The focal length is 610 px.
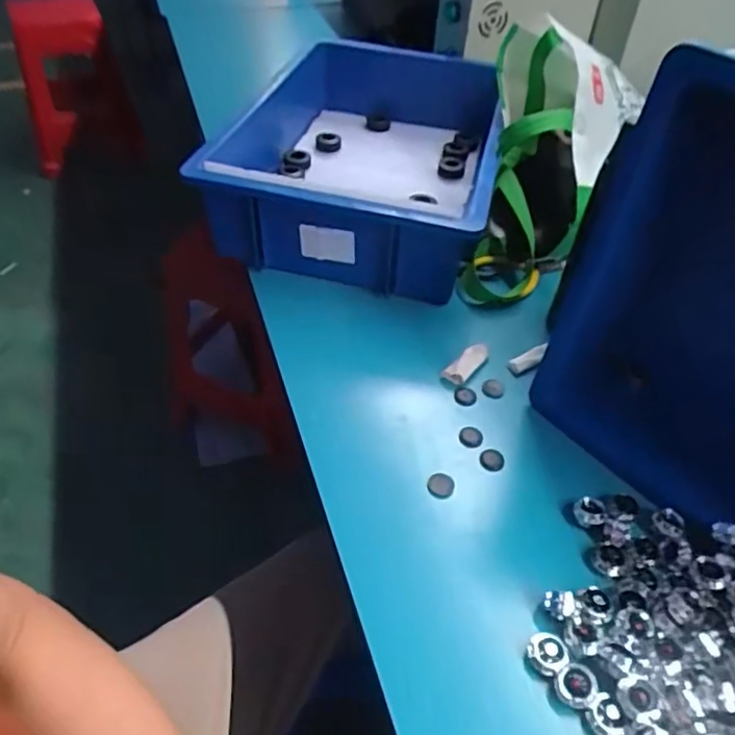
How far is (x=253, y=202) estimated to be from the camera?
60.3 cm

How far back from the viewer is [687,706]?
0.366 meters

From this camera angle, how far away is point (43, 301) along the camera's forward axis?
161.1 cm

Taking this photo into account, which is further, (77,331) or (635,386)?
(77,331)

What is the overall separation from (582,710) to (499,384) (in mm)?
281

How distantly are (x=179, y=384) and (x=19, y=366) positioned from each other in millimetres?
421

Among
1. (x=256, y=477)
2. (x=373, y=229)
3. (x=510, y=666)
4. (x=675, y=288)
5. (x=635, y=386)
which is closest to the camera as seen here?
(x=510, y=666)

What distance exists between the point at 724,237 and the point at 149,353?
4.469 ft

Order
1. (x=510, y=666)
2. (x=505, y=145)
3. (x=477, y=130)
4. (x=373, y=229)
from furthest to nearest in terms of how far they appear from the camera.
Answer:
1. (x=477, y=130)
2. (x=505, y=145)
3. (x=373, y=229)
4. (x=510, y=666)

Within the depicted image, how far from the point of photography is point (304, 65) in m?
0.866

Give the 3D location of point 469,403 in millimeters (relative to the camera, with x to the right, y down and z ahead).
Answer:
(94, 33, 567)

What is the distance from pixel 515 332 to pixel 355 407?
0.198 m

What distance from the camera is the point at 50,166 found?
1.783m

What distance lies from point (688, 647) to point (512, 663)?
0.118 metres

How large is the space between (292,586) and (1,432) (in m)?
0.987

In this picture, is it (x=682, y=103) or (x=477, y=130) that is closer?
(x=682, y=103)

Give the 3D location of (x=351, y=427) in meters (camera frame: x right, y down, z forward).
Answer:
(-0.014, 0.053, 0.540)

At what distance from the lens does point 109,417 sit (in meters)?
1.535

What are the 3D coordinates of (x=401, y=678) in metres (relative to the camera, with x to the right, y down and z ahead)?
(0.023, 0.211, 0.415)

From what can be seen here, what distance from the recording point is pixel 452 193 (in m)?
0.845

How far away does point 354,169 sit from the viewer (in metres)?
0.867

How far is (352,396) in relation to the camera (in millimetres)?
578
